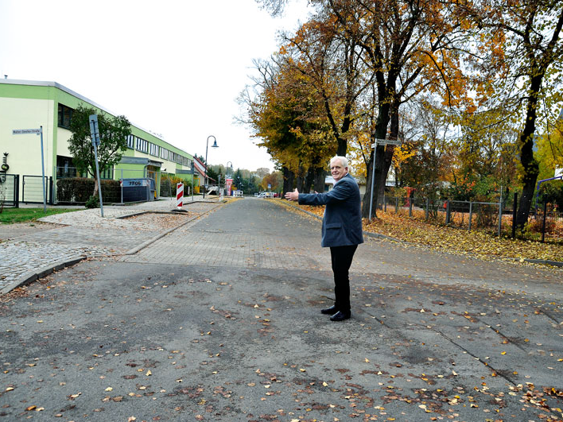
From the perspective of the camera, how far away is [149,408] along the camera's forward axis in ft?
10.0

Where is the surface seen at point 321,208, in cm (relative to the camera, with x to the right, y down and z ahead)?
(298, -18, 3277)

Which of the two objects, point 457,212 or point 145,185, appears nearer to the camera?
point 457,212

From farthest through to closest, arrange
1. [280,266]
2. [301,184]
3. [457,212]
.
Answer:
[301,184] > [457,212] > [280,266]

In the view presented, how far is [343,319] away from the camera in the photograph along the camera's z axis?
209 inches

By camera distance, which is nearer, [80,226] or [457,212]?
[80,226]

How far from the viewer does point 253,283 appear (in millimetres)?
7130

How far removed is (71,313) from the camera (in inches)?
204

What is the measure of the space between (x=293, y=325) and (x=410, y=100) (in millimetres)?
20764

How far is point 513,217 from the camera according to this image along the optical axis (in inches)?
627

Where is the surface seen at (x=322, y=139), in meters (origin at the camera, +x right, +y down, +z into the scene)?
(2.54, -4.42, 27.39)

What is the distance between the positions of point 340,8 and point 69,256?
48.2 ft

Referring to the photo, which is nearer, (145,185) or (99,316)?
(99,316)

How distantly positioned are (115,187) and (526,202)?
74.7ft

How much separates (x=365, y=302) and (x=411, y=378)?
2.60 m

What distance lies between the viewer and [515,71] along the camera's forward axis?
15.5 m

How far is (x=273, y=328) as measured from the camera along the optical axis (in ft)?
16.1

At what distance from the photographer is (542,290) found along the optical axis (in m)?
7.89

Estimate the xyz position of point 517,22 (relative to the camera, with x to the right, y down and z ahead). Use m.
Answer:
(8.62, -6.89, 15.99)

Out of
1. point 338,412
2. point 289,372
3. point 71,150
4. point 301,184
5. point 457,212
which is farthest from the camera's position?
point 301,184

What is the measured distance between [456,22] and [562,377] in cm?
1593

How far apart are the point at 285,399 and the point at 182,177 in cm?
6770

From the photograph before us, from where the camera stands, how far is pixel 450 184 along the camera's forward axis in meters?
24.3
